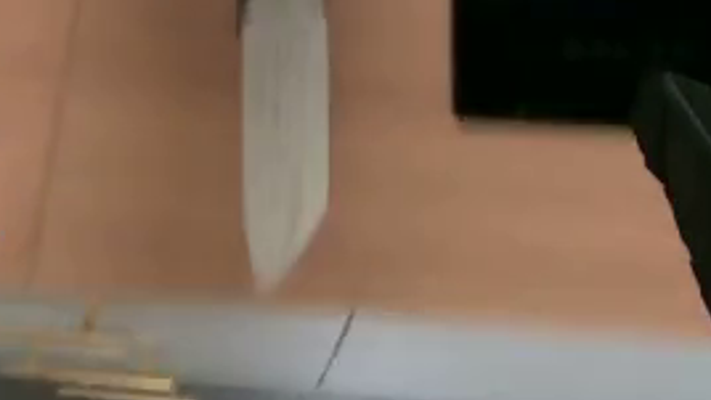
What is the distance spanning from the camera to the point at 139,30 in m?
0.43

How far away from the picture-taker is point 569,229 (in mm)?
418

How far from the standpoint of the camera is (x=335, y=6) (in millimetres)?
441

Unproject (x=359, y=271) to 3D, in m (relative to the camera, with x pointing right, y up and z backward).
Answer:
(0.000, -0.032, -0.401)

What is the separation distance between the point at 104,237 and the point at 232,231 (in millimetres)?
59

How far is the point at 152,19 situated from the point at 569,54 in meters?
0.21

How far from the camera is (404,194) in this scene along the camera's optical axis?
41.4 cm

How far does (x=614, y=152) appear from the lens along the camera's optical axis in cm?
43.1

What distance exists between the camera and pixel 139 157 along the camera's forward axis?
406 mm

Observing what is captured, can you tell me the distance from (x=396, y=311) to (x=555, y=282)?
0.244ft

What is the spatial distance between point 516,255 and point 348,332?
3.58 inches

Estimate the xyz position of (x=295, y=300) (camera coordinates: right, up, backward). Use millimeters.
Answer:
(-28, -45, -392)

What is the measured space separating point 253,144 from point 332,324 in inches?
3.68

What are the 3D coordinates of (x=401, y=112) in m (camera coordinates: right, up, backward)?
(0.021, 0.043, -0.427)

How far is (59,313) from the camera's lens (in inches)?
15.73

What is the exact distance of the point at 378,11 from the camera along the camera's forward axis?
443mm

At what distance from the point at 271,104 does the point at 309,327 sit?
10.9 cm

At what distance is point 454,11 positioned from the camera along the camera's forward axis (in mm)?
446
